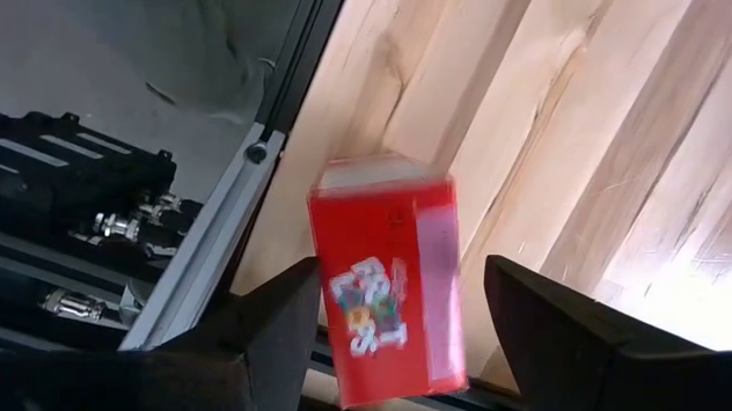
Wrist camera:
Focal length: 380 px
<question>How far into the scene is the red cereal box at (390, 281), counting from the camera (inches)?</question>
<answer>About 4.3 in.</answer>
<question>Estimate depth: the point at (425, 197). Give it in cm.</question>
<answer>About 10.7 cm.</answer>
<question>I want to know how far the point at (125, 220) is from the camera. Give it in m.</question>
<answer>About 0.284 m.</answer>
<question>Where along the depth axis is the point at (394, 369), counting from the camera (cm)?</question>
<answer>About 11.5 cm.</answer>
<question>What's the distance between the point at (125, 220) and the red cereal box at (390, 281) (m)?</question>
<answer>About 0.257 m.</answer>
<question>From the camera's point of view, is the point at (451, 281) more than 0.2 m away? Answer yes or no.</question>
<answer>No.</answer>
